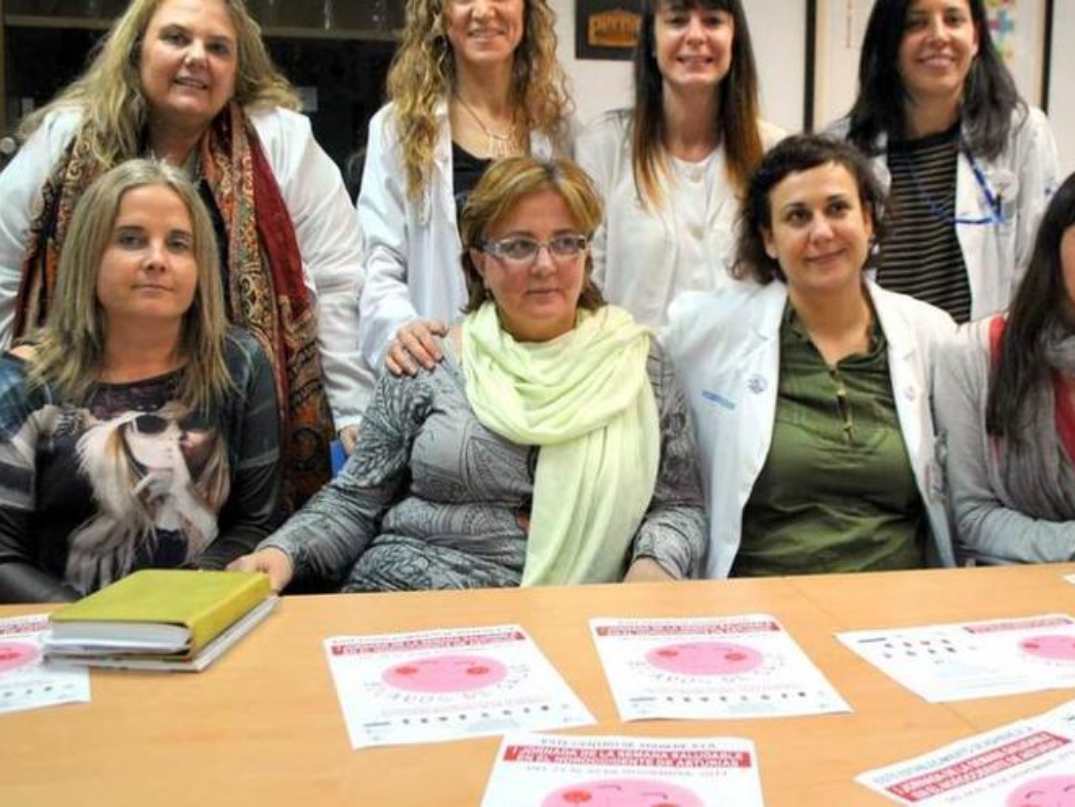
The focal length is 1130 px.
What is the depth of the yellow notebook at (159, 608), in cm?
138.4
